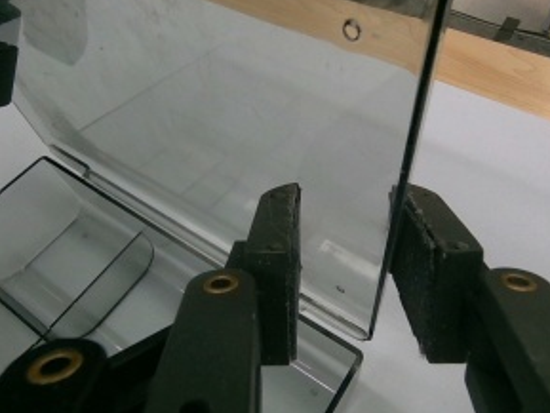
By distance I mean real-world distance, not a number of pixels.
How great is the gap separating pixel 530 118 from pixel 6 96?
267mm

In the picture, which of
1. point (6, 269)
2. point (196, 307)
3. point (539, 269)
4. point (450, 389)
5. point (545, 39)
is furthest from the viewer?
point (545, 39)

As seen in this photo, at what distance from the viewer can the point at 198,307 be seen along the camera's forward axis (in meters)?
0.067

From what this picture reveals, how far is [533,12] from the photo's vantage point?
1.286 meters

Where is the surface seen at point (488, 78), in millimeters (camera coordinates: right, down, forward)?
(167, -100, 306)

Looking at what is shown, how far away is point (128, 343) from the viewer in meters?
0.198

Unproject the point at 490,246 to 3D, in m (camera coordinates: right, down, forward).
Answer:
(0.109, 0.020, 0.198)

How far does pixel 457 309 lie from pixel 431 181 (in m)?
0.163

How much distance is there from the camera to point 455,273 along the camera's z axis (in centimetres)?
7.3

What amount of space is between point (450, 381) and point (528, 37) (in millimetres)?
1534

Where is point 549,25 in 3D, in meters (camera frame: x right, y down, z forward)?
(0.908, -0.602, 1.269)

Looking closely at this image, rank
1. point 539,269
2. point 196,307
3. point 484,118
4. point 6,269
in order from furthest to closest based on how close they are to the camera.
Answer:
1. point 484,118
2. point 6,269
3. point 539,269
4. point 196,307

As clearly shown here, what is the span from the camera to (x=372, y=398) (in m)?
0.170

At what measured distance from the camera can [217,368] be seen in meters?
0.056

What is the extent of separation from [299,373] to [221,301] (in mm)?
125

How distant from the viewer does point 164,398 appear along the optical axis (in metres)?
0.052

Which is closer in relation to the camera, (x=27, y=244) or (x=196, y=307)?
(x=196, y=307)

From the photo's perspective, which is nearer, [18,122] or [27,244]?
[27,244]

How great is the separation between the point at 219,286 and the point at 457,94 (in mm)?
245

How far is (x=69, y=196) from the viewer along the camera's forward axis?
231 millimetres

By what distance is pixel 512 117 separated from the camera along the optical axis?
0.798ft

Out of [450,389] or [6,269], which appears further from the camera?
[6,269]

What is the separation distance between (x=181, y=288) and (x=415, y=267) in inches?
5.82
